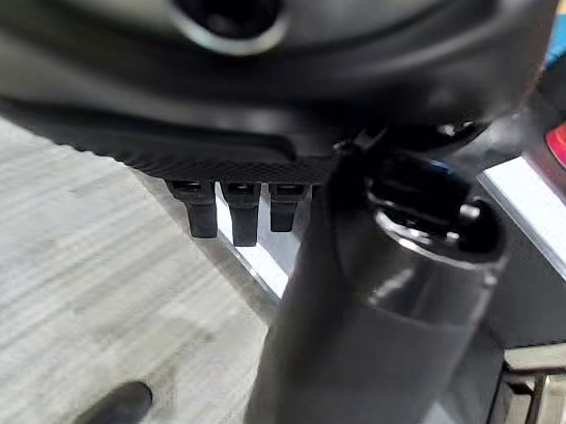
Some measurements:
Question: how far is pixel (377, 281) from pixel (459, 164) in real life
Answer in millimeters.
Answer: 32mm

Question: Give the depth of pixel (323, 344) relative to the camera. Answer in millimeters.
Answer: 70mm

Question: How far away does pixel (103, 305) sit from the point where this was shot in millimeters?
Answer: 596mm

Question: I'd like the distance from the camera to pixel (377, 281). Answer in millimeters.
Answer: 59mm

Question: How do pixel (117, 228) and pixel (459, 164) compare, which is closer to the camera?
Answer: pixel (459, 164)

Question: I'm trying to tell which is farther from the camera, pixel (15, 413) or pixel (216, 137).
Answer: pixel (15, 413)

